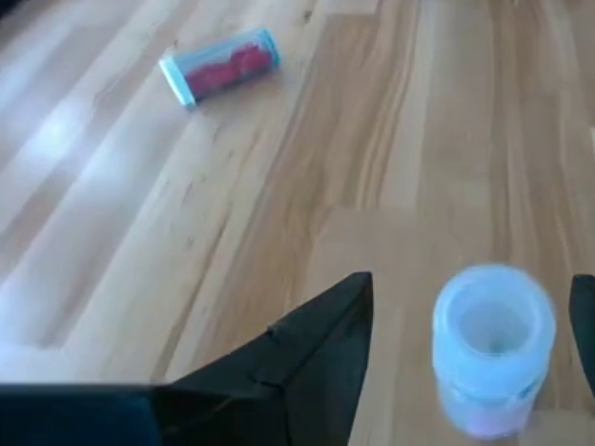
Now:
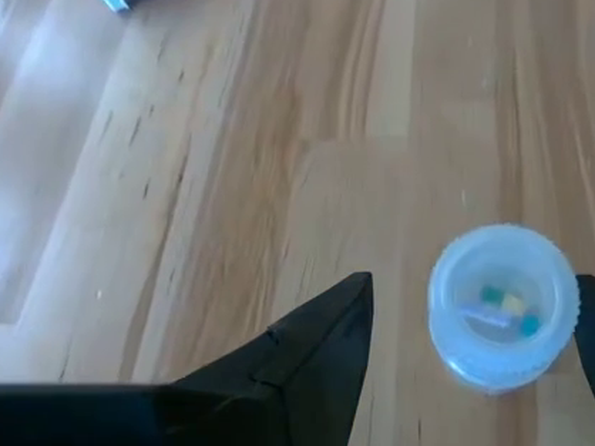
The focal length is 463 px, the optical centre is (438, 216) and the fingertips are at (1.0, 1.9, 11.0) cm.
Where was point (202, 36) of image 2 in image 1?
[252, 125]
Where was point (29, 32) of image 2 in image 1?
[112, 119]
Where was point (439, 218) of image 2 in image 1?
[438, 273]
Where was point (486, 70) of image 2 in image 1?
[482, 158]
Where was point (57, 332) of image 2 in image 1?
[96, 354]
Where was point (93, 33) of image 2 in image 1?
[164, 121]
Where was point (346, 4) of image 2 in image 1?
[371, 106]
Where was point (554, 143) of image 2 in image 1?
[538, 216]
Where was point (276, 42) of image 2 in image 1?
[312, 131]
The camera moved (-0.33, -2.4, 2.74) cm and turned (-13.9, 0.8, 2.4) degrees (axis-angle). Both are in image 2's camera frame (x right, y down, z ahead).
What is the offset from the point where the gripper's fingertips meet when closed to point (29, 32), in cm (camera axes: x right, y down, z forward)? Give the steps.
Same point in image 1: (112, 119)
Lens distortion: small
With the camera's turn undone = (112, 119) rotated by (13.9, -0.8, -2.4) degrees = (68, 7)
Parallax in x = 68 - 29 = 39 px
Pixels from centre = 68 - 438 = -370 px
Depth = (focal length × move right - pixels from centre × move ahead) / parallax = (463 × (-0.33) - (-370) × 2.74) / 39 = (-152.79 - (-1013.8)) / 39 = 861.01 / 39 = 22.1 cm
Right of the camera ≈ -19.8 cm
Down from the camera ≈ -8.9 cm
From the fingertips = (right, down, depth) - fingertips = (-19.8, -8.9, 22.1) - (1.0, 1.9, 11.0) = (-20.8, -10.8, 11.1) cm
Between the fingers? no
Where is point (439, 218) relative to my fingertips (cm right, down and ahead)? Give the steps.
Same point in image 1: (438, 273)
Lens distortion: small
With the camera's turn undone = (438, 273) rotated by (13.9, -0.8, -2.4) degrees = (432, 160)
Parallax in y = 160 - 218 = -58 px
Pixels from centre = 160 - 216 = -56 px
Depth = (focal length × move down - pixels from centre × move ahead) / parallax = (463 × (-2.4) - (-56) × 2.74) / (-58) = (-1111.2 - (-153.44)) / (-58) = -957.76 / (-58) = 16.5 cm
Right of the camera = (x - centre x) × depth / focal length = (439 - 438) × 16.5 / 463 = 0.0 cm
Down from the camera = (y - centre y) × depth / focal length = (218 - 216) × 16.5 / 463 = 0.1 cm
From the fingertips = (right, down, depth) - fingertips = (0.0, 0.1, 16.5) - (1.0, 1.9, 11.0) = (-1.0, -1.8, 5.5) cm
Between the fingers? no
